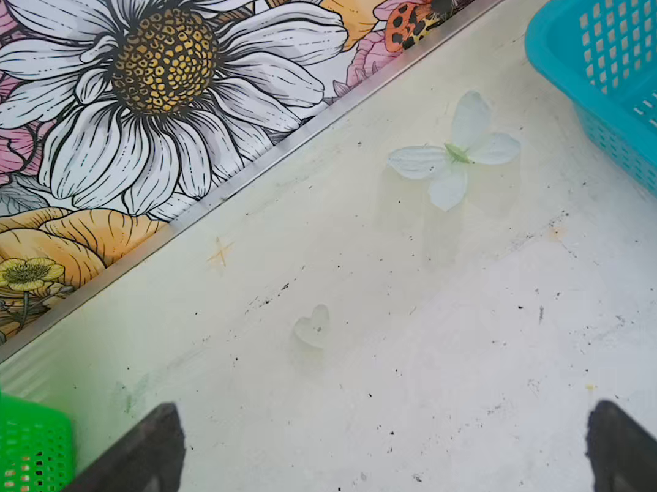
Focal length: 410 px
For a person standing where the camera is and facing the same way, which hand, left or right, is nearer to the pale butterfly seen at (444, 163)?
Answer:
Right.
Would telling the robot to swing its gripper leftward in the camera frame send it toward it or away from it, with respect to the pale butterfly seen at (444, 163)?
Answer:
Away from it.
